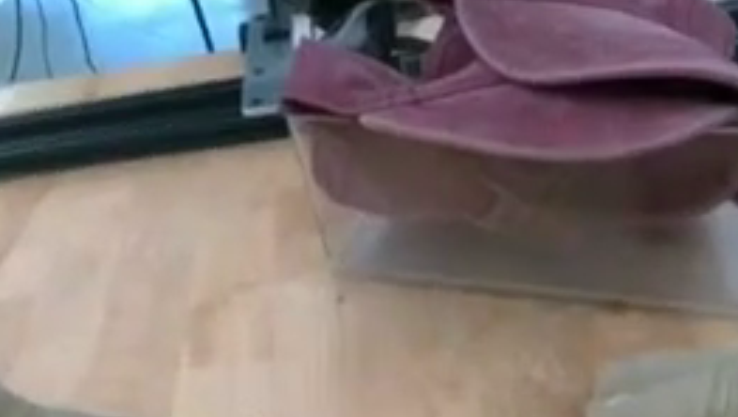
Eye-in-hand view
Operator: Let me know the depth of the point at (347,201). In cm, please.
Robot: 44.9 cm
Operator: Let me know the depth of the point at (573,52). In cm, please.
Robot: 40.9 cm
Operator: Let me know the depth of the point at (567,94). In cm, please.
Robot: 39.5 cm
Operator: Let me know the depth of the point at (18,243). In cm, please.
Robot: 56.7 cm
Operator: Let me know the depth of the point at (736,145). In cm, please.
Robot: 39.0 cm
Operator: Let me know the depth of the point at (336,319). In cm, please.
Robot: 46.8 cm
